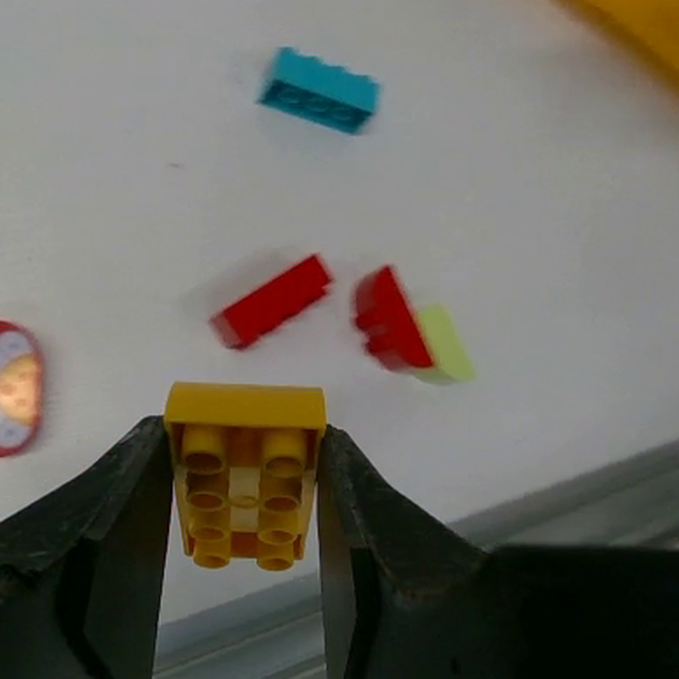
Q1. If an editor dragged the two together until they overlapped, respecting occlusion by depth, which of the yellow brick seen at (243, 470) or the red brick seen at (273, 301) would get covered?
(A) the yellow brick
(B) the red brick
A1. (B) the red brick

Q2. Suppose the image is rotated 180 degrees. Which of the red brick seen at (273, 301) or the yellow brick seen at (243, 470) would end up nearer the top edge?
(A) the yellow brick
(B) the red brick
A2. (A) the yellow brick

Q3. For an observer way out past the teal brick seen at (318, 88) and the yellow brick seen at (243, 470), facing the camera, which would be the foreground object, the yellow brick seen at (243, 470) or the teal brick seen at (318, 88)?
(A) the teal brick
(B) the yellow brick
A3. (A) the teal brick

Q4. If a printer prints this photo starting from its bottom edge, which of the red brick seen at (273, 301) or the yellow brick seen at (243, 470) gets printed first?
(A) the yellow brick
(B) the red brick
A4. (A) the yellow brick

